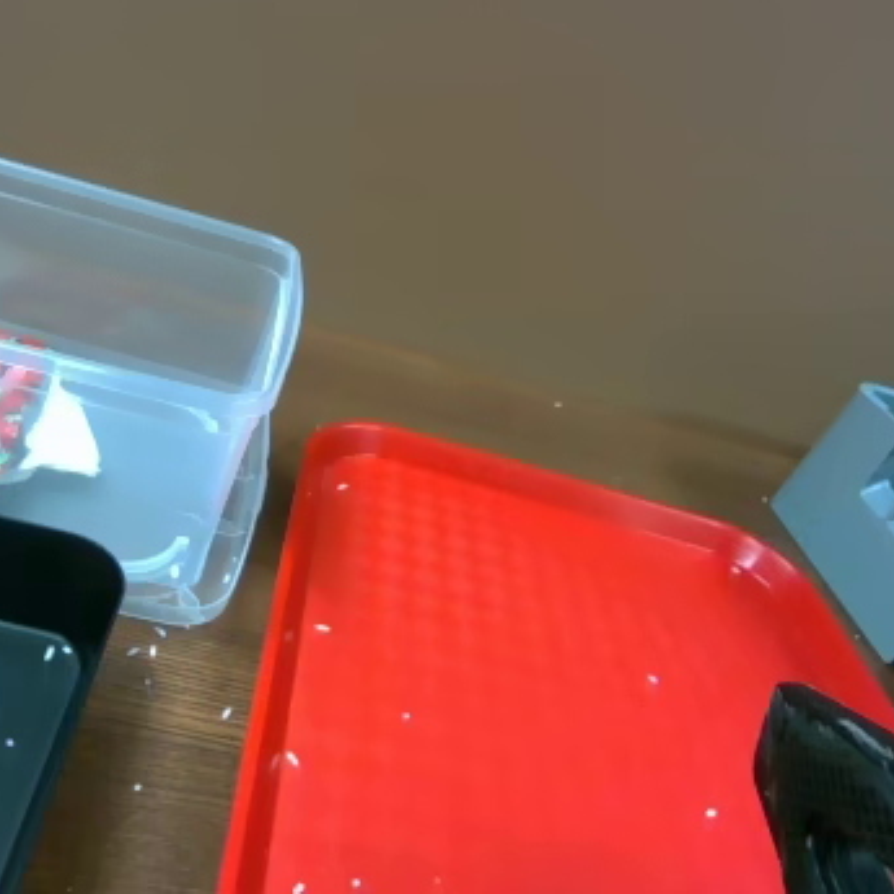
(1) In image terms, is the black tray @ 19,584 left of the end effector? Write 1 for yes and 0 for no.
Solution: 1
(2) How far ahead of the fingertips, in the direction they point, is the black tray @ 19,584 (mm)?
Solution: 175
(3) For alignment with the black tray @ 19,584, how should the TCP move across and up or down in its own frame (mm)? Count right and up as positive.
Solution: -121, -110
